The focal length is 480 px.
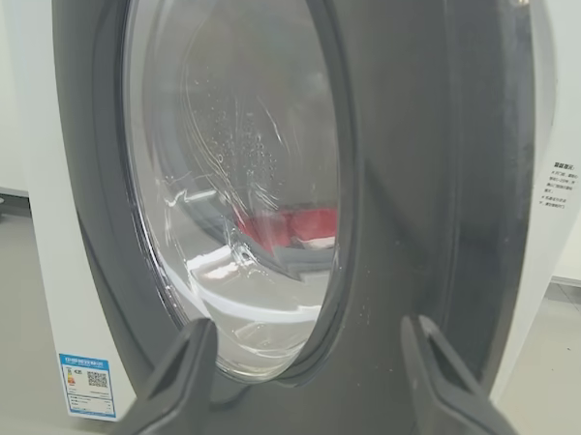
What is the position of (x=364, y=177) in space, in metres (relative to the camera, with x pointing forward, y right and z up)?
(0.142, 0.022, 0.012)

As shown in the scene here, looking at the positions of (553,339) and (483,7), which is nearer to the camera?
(483,7)

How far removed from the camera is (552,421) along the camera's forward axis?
0.724m

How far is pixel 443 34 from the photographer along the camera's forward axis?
0.117 m

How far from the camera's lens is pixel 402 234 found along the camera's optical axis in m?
0.135

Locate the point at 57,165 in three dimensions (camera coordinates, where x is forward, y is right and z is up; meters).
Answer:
(0.458, -0.220, 0.049)

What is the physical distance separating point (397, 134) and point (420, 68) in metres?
0.018

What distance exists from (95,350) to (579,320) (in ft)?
3.270

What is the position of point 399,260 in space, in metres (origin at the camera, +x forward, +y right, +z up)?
(0.138, 0.032, -0.013)

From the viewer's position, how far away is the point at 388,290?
143mm

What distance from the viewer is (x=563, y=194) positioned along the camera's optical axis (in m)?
0.431

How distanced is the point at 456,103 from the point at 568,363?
0.949 metres

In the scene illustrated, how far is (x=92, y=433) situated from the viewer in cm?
60.1

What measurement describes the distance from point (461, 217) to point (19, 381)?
728mm

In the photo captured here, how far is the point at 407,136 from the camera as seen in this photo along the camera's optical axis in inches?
5.05

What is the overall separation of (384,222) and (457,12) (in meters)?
0.058

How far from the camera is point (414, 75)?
124 mm

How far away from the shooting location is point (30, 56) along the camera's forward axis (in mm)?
419

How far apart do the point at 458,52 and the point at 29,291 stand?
0.916m
